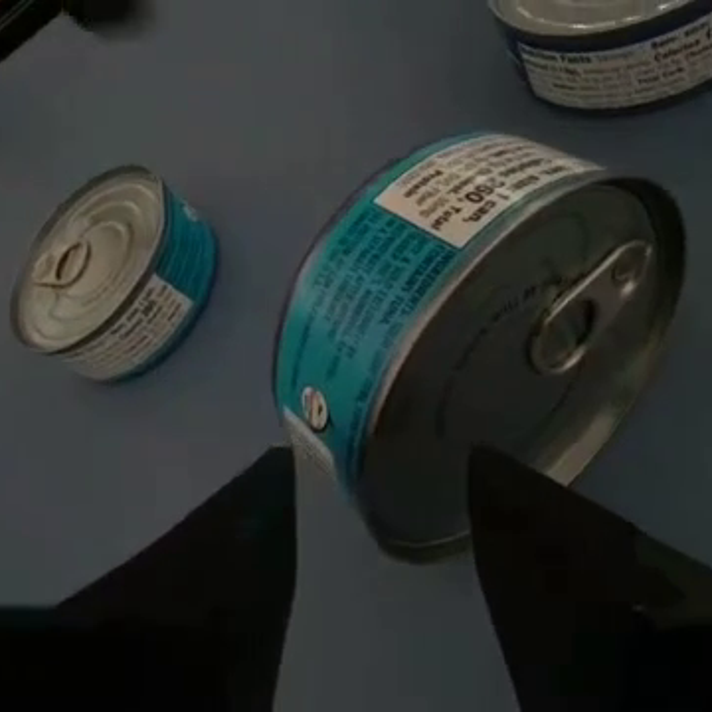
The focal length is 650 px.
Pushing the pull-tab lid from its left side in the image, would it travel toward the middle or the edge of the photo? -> the edge
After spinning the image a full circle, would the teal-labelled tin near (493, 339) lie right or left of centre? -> right
